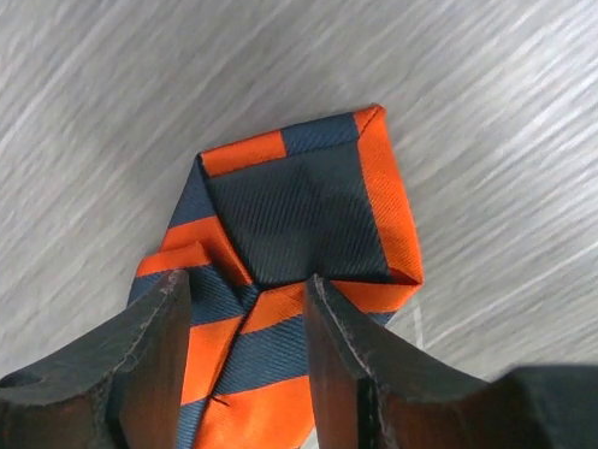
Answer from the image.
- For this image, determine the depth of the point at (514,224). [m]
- 0.140 metres
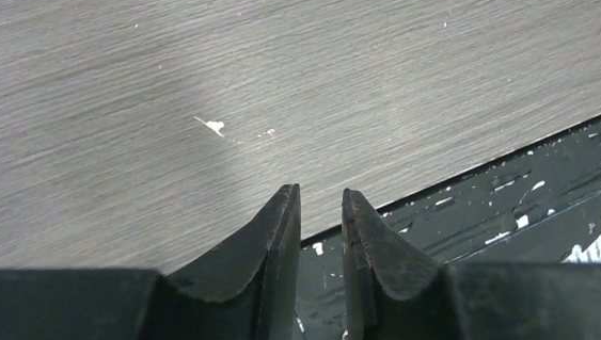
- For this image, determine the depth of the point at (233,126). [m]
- 0.324 metres
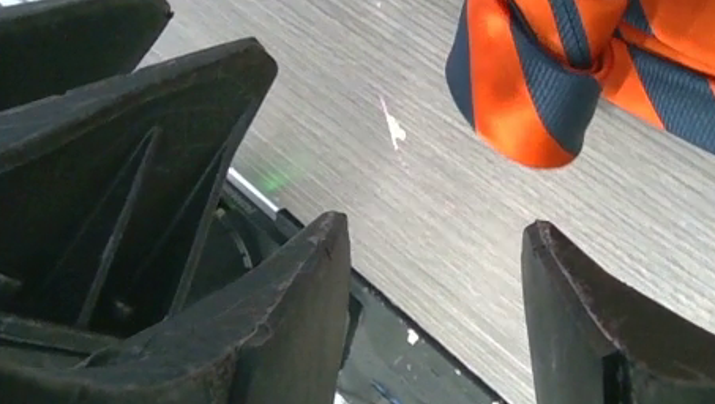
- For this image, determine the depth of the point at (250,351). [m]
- 0.081 metres
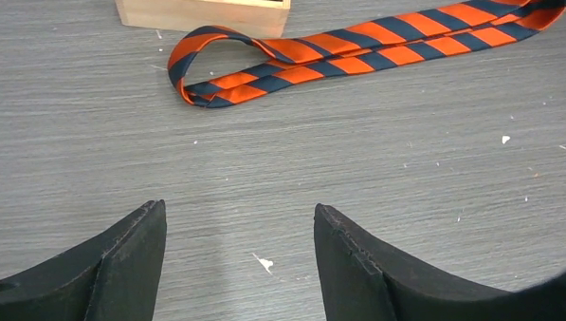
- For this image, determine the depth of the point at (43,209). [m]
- 0.336 metres
